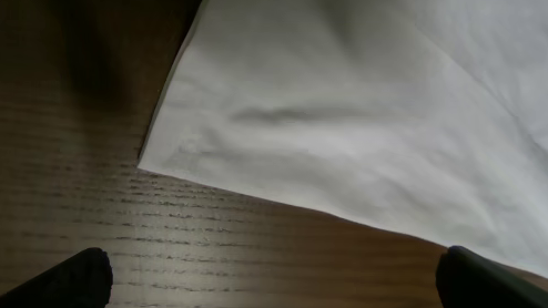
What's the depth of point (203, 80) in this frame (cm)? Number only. 13.9
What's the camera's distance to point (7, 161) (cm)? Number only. 13.0
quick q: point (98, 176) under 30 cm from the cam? yes
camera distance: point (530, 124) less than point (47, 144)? no
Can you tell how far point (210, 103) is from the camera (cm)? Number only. 14.3
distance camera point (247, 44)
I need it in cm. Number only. 13.9
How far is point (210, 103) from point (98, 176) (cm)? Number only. 5.2
